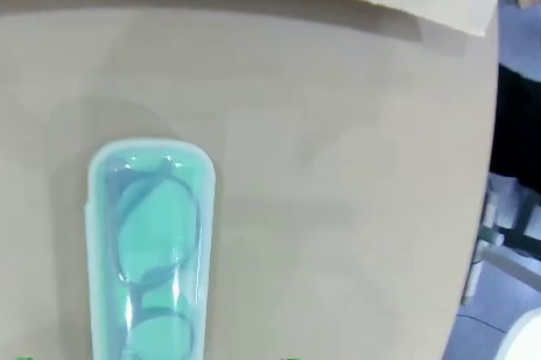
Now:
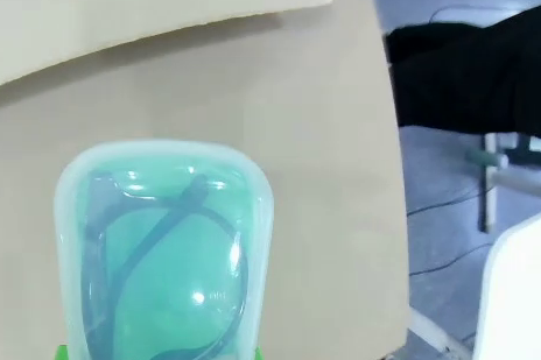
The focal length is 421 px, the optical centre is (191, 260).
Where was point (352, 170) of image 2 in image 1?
[438, 214]
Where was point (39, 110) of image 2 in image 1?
[139, 27]
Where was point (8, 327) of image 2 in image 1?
[7, 295]
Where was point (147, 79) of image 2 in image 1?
[278, 39]
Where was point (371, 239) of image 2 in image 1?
[429, 290]
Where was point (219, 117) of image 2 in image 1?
[339, 111]
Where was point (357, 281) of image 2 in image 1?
[403, 331]
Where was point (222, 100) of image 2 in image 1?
[346, 94]
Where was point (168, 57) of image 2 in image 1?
[307, 24]
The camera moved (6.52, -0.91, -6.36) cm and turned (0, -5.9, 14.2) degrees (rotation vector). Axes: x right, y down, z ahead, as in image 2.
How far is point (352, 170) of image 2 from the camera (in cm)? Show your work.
Same point in image 1: (438, 214)
Lens distortion: too large to triangulate
Depth ≈ 31.6 cm
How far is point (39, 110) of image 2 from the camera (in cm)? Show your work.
Same point in image 1: (139, 27)
Lens distortion: too large to triangulate
Depth ≈ 25.0 cm
